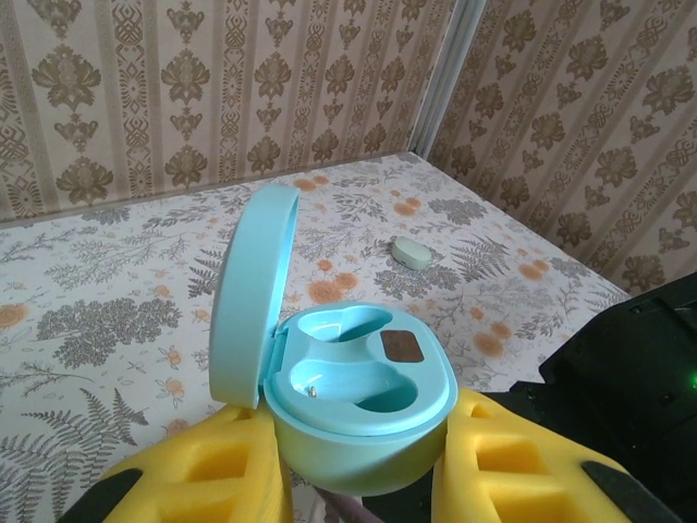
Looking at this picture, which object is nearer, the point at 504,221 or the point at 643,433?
the point at 643,433

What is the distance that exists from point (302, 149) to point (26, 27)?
43.8cm

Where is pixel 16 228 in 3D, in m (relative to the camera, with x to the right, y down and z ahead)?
(-0.406, -0.041, 0.508)

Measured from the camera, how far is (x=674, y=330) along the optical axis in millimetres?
168

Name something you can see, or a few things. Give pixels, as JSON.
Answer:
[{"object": "case", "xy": [359, 404]}]

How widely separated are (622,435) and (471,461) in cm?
14.5

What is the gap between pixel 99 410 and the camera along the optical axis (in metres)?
0.367

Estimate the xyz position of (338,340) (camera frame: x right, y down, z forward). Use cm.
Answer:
(-0.4, 2.1, 11.3)

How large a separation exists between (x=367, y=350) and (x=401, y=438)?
0.025 meters

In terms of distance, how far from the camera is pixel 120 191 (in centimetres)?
61.3

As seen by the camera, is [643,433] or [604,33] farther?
[604,33]

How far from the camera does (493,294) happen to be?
63.3 centimetres

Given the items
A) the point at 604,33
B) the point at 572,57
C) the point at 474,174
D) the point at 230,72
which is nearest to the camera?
the point at 230,72

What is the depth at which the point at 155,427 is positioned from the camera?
1.203 feet

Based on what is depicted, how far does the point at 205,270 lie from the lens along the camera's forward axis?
528 mm

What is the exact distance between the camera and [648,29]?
2.156 ft

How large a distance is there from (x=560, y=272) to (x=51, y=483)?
0.728m

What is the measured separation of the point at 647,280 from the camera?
0.754 metres
